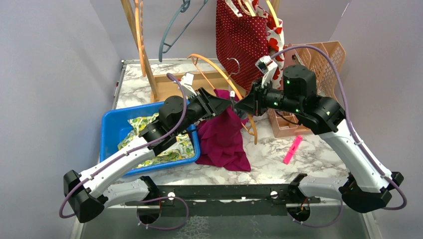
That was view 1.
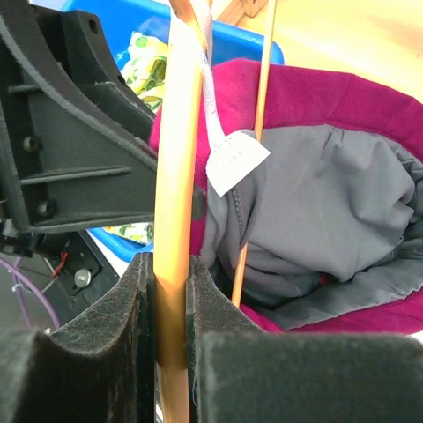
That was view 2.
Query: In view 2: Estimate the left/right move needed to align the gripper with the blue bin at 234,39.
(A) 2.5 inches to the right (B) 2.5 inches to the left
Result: A
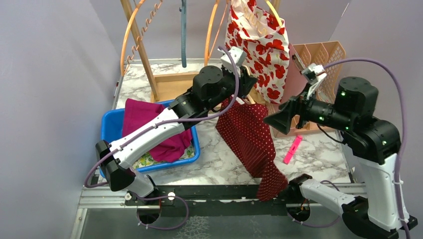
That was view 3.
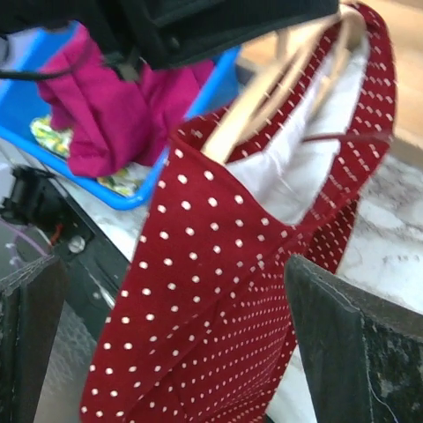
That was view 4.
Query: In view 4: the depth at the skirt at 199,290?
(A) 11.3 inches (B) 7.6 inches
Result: B
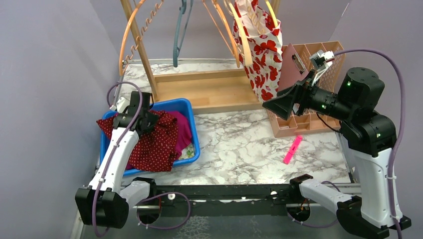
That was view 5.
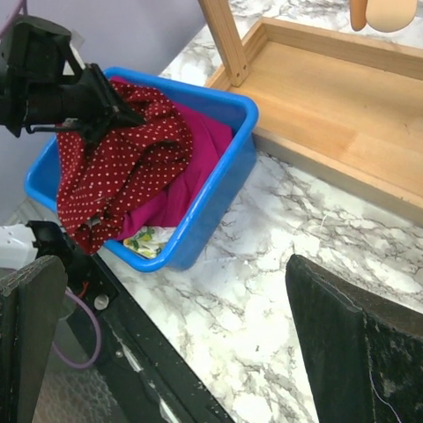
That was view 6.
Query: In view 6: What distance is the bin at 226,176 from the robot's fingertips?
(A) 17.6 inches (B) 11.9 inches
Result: A
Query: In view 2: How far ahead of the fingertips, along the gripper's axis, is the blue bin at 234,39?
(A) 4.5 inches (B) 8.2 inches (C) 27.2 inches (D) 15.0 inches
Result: D
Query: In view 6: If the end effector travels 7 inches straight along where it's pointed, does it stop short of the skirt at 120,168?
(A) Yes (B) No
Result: A
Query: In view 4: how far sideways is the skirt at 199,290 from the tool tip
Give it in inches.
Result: 0.5 inches to the right
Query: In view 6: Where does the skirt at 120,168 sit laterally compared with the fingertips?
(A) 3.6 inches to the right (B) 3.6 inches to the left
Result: B
